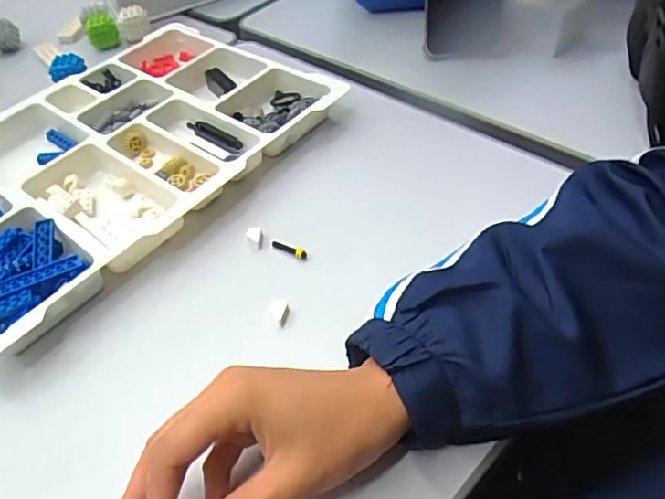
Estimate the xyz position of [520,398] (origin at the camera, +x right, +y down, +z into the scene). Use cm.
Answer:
(9.4, 7.5, 28.9)

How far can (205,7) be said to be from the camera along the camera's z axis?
724 mm

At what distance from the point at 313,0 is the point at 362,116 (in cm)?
32.7

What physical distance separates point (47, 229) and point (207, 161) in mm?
140

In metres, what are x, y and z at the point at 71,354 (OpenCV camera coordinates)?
(-0.182, 0.073, 0.377)

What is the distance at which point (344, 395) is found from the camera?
10.87 inches

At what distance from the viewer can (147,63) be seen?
0.61 metres

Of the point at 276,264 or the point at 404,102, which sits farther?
the point at 404,102

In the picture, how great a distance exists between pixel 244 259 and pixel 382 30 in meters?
0.54

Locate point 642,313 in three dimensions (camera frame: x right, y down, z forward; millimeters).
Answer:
(167, 35, 316)

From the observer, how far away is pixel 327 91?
1.732ft

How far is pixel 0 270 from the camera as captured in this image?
40.4 cm

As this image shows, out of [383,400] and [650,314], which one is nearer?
[383,400]

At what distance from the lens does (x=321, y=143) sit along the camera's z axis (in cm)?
51.3

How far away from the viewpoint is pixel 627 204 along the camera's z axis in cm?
33.3

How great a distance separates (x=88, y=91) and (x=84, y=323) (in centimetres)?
27.9

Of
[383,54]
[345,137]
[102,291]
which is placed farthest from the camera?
[383,54]

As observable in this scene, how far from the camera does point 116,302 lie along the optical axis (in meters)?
0.40

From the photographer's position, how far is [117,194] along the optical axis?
1.567 ft

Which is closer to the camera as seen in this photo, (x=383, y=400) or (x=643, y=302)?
(x=383, y=400)

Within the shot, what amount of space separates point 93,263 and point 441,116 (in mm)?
331

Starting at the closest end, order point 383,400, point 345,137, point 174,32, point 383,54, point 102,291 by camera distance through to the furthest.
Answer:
point 383,400 < point 102,291 < point 345,137 < point 174,32 < point 383,54

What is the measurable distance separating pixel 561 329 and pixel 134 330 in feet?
0.91
